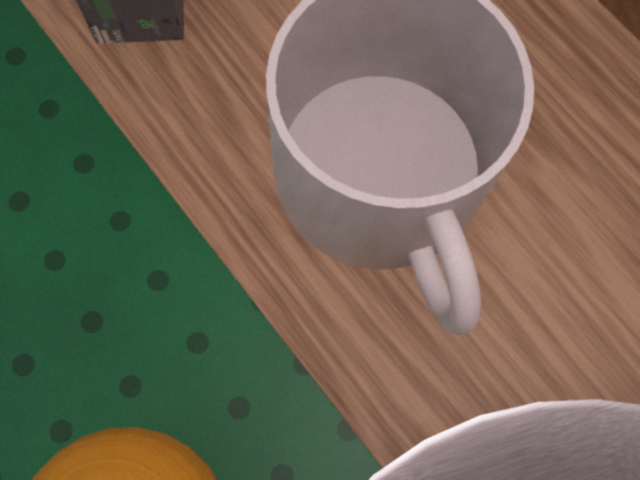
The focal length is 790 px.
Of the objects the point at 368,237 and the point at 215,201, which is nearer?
the point at 368,237

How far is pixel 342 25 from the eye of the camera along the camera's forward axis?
0.29 meters

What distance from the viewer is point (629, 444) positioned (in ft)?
0.92

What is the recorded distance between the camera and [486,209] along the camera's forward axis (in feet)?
1.06

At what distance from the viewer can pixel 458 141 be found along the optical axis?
327 millimetres

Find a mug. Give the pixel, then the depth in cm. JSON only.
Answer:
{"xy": [397, 133], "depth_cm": 32.7}

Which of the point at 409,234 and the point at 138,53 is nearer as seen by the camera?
the point at 409,234

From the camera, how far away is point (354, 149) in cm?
32.5

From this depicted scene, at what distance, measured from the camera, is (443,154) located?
0.33 metres

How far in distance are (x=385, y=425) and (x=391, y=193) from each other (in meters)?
0.09

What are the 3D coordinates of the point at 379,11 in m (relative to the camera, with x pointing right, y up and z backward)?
(0.022, 0.083, -0.288)

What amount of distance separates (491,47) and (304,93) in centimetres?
7.9

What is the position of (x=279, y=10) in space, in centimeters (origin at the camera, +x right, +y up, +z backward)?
(-1.8, 10.1, -34.7)

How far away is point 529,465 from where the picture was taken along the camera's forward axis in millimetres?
280

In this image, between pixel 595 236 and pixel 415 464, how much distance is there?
0.398 feet

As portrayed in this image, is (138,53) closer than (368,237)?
No

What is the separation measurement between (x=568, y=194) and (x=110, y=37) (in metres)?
0.20

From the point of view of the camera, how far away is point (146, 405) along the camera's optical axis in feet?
0.98
